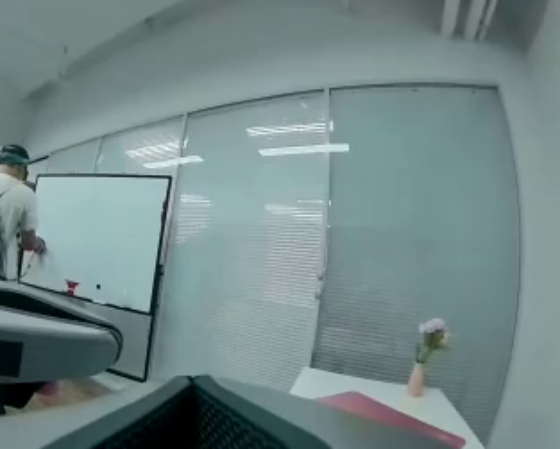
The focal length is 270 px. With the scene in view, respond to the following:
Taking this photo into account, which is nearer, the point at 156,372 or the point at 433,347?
the point at 433,347

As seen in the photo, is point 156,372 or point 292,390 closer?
point 292,390

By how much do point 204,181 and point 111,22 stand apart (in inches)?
81.61

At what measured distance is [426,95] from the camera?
1.601m

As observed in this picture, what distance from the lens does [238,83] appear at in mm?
1998

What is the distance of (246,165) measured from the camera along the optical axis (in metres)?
1.826

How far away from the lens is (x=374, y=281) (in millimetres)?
1460

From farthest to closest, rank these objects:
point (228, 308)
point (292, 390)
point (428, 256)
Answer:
1. point (228, 308)
2. point (428, 256)
3. point (292, 390)

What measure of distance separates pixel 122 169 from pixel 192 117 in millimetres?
830

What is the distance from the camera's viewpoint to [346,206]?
159.2 cm

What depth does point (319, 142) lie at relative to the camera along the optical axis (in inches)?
67.82

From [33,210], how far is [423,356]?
1938 mm

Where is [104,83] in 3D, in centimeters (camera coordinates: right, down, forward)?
(-197.4, -177.6, 258.4)

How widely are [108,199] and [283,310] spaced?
1355 mm

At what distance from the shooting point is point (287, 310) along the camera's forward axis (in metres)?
1.534

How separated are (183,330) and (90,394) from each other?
978 millimetres

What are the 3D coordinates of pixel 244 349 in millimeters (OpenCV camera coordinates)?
(-190, 762, 1537)

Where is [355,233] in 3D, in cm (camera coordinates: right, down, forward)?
(41.9, 4.7, 154.4)

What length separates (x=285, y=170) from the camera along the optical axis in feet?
5.707

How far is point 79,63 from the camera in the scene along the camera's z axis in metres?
2.597

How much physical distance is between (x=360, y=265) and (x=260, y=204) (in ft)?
2.294

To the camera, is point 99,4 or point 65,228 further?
point 99,4

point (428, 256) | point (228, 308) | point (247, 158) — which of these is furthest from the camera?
point (247, 158)
